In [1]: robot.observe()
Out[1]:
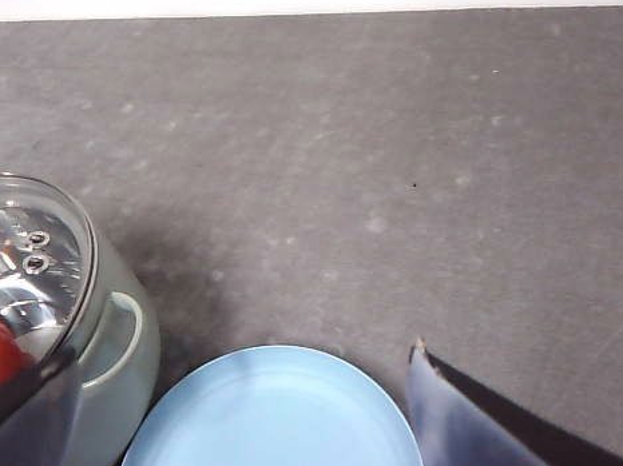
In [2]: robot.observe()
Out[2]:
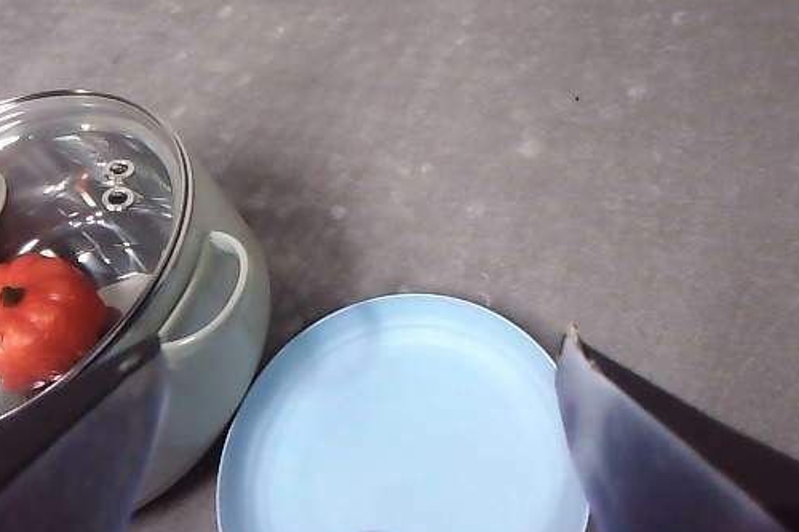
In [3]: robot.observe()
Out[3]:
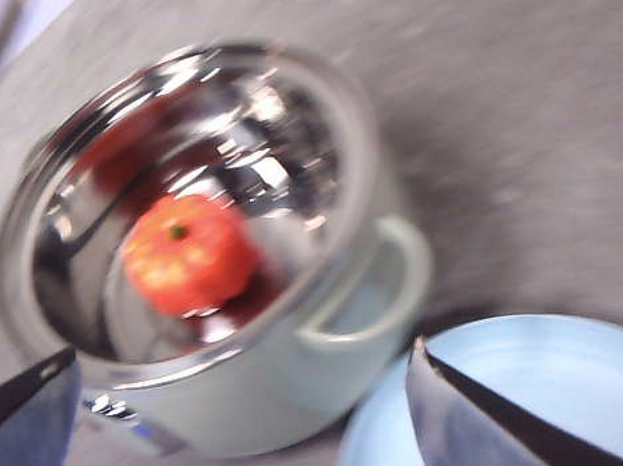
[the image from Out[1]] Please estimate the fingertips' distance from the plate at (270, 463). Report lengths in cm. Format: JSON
{"estimate_cm": 30.0}
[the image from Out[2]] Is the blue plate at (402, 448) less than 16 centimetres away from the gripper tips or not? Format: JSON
{"estimate": false}
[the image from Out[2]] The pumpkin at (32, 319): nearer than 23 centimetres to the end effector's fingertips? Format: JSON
{"estimate": false}
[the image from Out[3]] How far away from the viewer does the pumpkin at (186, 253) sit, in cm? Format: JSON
{"estimate_cm": 35.1}
